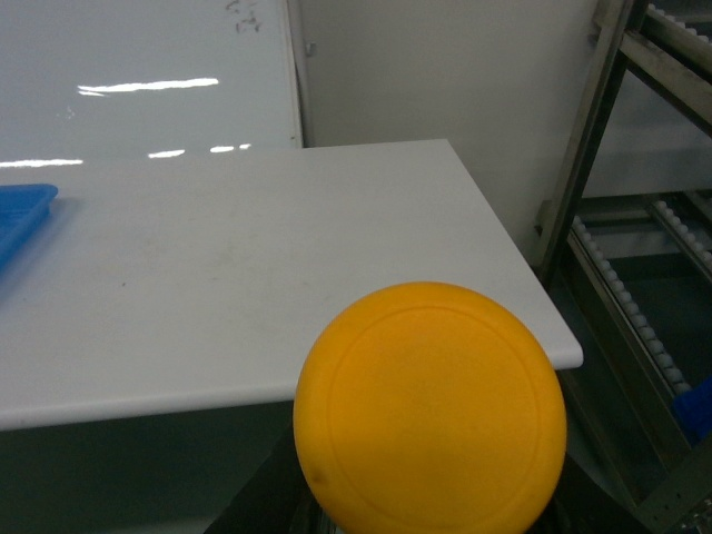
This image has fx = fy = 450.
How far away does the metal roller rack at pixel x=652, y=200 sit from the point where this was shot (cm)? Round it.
134 cm
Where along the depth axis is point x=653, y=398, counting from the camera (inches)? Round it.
37 in
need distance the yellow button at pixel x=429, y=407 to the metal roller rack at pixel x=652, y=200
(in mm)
1561 mm
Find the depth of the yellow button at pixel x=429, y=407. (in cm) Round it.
7 cm
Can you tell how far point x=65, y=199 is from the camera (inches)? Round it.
26 in
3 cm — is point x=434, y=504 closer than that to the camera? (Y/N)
N
